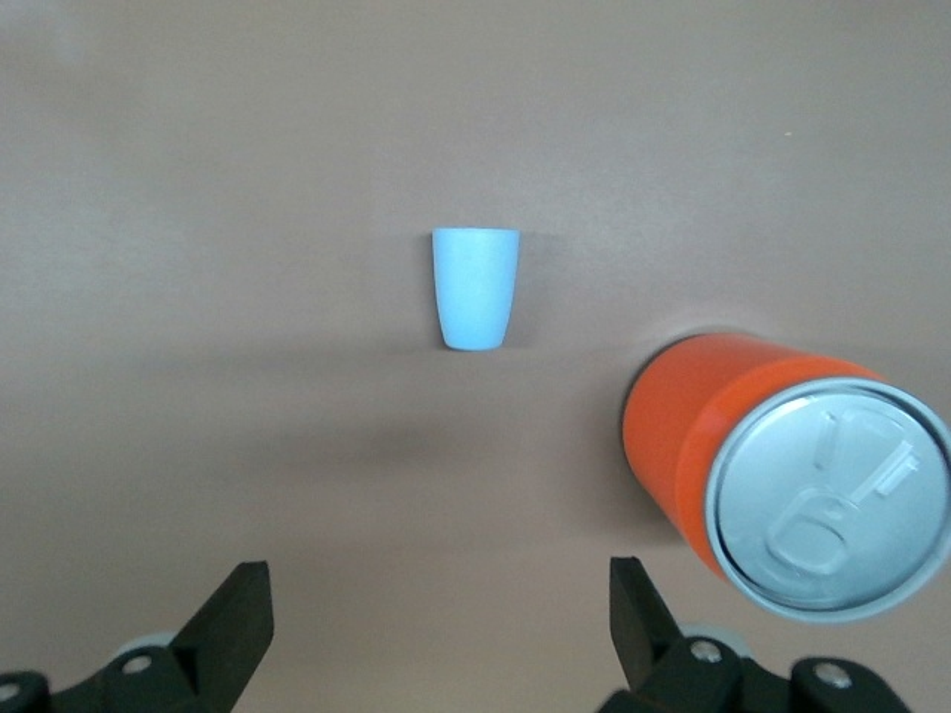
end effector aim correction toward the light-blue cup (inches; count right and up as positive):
(0.4, 4.1)
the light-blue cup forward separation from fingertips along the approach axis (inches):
12.7
